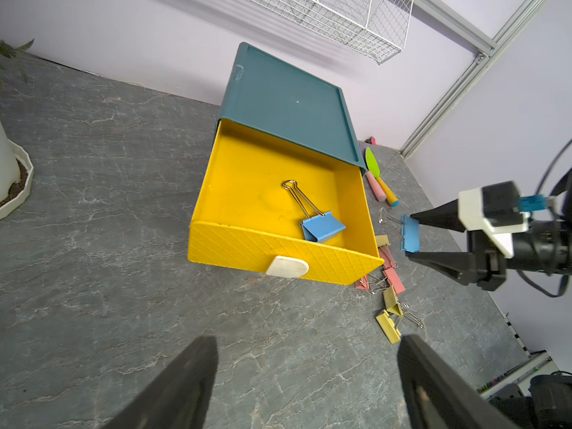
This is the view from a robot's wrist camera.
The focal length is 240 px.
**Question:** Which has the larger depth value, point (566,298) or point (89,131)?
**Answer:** Point (566,298).

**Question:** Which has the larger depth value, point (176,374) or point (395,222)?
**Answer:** Point (395,222).

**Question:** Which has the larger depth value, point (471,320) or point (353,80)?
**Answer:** Point (353,80).

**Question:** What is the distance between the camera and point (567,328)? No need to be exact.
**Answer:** Around 54cm.

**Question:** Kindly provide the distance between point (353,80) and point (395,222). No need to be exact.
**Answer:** Around 41cm.

